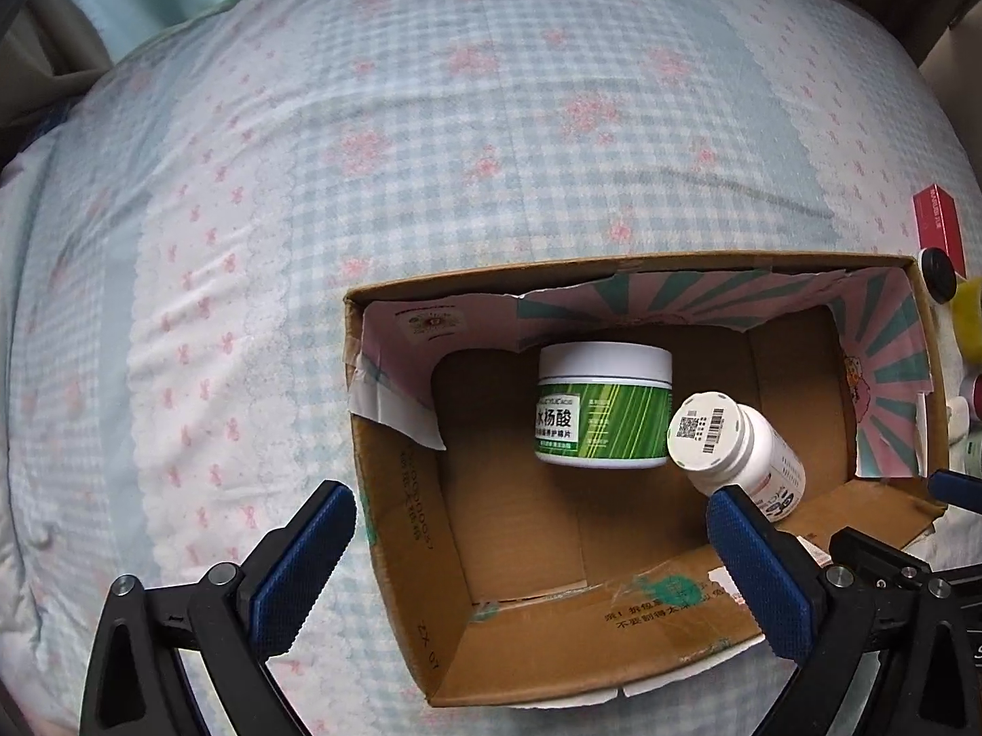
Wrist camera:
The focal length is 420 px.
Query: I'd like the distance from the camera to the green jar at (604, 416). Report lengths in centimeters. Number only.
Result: 17.8
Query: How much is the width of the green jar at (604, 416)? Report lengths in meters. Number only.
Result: 0.063
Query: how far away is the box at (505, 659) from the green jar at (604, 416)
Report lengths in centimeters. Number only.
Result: 12.1
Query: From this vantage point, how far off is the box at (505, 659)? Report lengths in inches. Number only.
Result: 6.1
